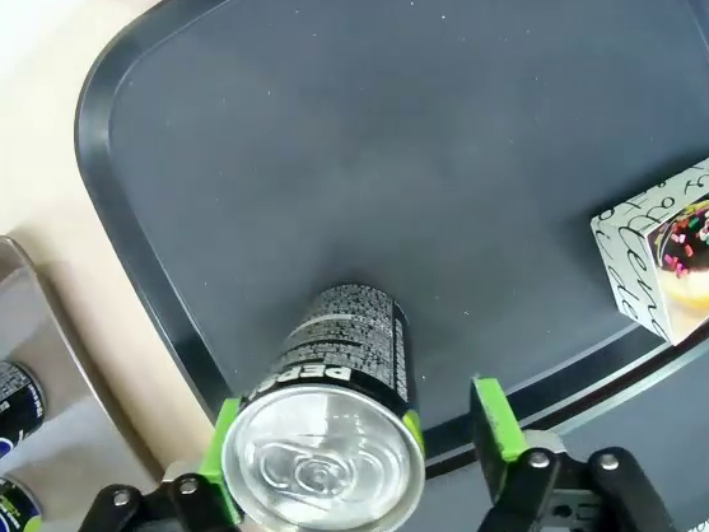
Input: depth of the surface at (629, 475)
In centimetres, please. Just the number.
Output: 8.4
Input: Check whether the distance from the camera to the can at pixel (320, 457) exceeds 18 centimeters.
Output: No
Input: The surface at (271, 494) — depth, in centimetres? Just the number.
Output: 10.8
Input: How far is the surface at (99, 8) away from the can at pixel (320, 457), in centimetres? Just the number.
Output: 24.6
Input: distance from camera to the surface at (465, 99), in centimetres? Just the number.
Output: 19.7
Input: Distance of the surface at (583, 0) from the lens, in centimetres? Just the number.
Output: 18.1
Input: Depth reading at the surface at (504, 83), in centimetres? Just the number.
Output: 19.4
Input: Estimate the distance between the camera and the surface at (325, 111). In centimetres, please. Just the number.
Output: 20.2
